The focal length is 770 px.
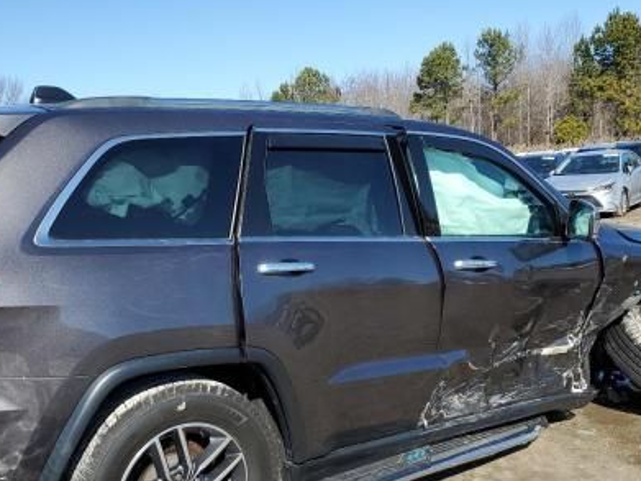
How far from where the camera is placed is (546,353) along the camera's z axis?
13.7 ft

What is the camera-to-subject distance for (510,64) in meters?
56.1

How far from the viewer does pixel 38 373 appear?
100 inches

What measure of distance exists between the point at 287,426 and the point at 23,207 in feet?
4.41

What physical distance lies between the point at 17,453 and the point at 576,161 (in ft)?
62.9

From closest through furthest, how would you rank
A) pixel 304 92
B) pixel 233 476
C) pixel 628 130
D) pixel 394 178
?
pixel 233 476 < pixel 394 178 < pixel 628 130 < pixel 304 92

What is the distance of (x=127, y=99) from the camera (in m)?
3.26

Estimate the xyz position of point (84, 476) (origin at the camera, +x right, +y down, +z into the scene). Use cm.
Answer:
(-84, 84, 265)

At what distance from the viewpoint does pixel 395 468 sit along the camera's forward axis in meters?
3.42

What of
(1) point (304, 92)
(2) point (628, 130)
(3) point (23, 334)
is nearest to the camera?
(3) point (23, 334)

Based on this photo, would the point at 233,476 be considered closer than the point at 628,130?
Yes

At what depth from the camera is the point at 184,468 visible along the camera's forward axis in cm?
290

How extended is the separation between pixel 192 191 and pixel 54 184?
0.55 m

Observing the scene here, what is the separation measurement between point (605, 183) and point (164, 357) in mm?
17015

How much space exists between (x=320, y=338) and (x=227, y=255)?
1.75 feet

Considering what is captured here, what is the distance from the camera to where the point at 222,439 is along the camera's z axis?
9.73ft

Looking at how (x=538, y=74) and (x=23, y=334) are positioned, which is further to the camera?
(x=538, y=74)

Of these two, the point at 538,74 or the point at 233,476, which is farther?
the point at 538,74

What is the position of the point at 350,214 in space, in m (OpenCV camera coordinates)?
(0.13, -0.12, 3.47)

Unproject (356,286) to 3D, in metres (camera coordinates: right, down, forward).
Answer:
(0.15, 0.20, 3.27)

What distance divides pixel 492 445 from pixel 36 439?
2.21m

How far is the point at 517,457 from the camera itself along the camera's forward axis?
4.33 metres

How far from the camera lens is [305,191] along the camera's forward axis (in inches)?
132
